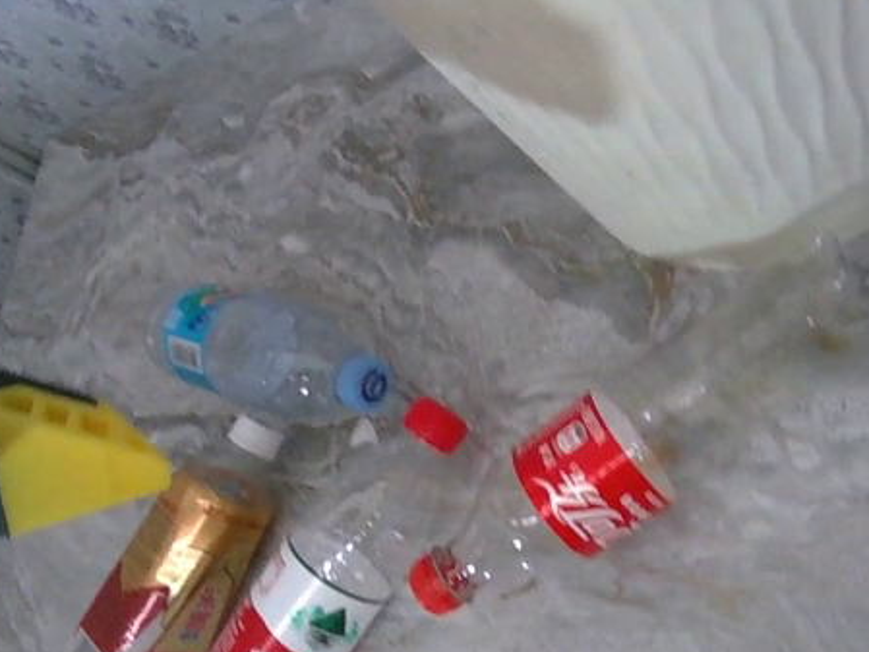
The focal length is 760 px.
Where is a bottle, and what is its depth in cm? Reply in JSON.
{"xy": [268, 353], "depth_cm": 44.8}
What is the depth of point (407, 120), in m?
0.530
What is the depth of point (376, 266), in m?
0.504
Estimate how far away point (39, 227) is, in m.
0.796
